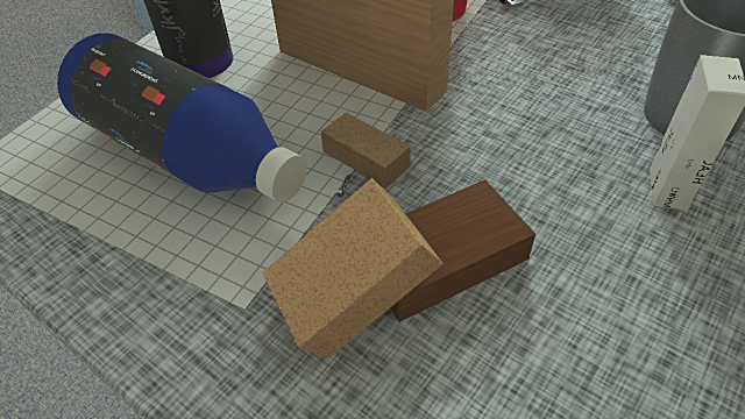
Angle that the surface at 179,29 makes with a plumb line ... 0°
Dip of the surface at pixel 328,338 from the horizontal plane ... 90°
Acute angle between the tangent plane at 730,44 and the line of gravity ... 0°
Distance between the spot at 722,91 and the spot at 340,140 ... 21.7 centimeters
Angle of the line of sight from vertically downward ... 42°
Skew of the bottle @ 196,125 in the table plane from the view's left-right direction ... 36°
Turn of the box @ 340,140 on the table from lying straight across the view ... 40°
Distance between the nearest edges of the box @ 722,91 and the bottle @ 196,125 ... 21.3 centimeters
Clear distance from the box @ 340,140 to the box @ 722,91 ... 15.4 centimeters
